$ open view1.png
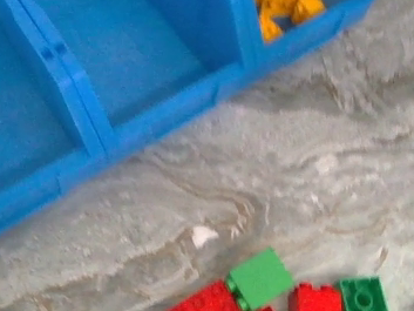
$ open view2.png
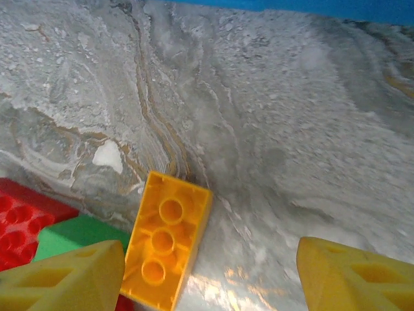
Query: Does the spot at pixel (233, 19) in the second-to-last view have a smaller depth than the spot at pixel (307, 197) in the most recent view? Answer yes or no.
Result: No
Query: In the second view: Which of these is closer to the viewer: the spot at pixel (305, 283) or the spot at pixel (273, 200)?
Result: The spot at pixel (305, 283)
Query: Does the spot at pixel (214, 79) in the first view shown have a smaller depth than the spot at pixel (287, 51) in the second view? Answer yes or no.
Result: No
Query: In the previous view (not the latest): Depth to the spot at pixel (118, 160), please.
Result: 39.6 centimeters
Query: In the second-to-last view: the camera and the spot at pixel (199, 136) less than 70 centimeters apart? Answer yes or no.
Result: Yes
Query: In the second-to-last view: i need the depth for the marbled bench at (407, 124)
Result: 45.8 centimeters
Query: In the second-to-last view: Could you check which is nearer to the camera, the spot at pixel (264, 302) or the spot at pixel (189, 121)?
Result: The spot at pixel (264, 302)
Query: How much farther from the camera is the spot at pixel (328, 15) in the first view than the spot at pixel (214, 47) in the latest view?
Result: 29.9 centimeters
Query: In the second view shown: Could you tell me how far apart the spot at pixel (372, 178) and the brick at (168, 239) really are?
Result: 10.5 centimeters
